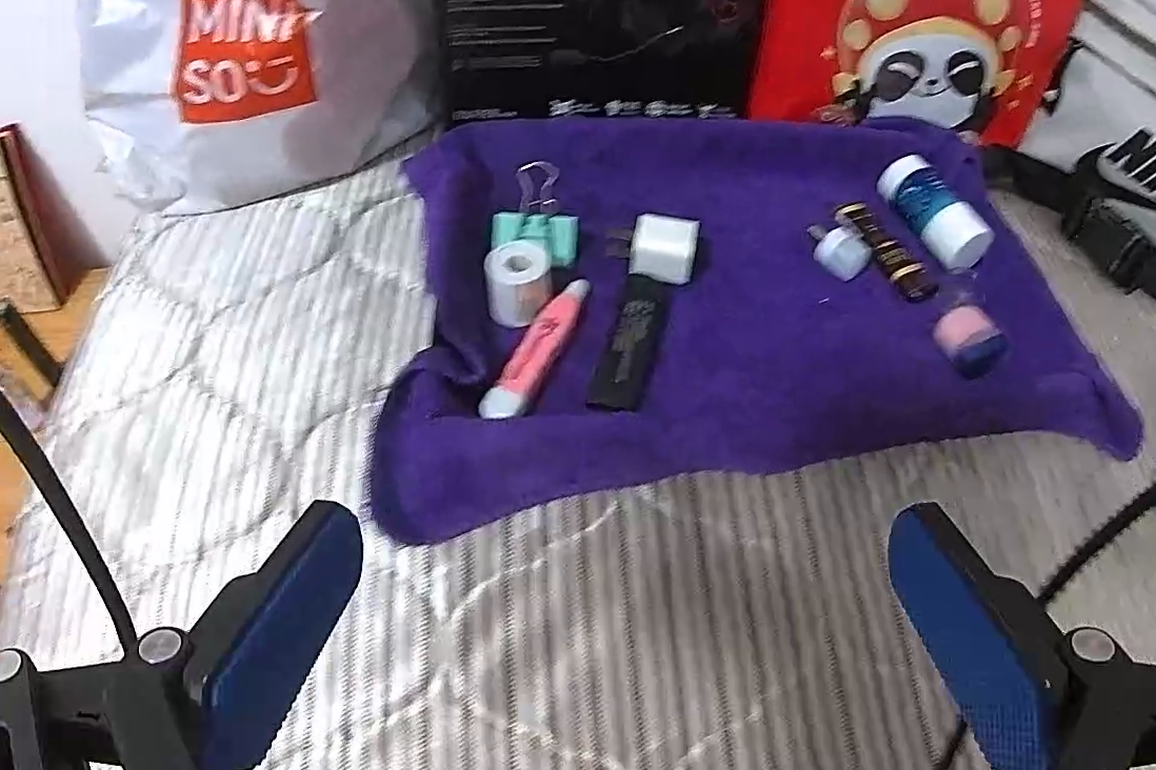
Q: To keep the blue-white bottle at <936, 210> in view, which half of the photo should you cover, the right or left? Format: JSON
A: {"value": "left"}
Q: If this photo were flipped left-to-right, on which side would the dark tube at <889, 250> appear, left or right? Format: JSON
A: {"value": "left"}
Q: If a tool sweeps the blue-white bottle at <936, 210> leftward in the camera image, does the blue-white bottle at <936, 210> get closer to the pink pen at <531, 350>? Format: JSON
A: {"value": "yes"}
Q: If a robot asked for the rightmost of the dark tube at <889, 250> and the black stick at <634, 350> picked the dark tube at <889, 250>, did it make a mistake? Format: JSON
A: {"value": "no"}
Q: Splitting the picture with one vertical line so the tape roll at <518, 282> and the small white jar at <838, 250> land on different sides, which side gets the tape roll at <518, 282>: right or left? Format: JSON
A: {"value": "left"}
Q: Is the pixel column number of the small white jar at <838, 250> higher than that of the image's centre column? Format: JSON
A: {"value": "yes"}
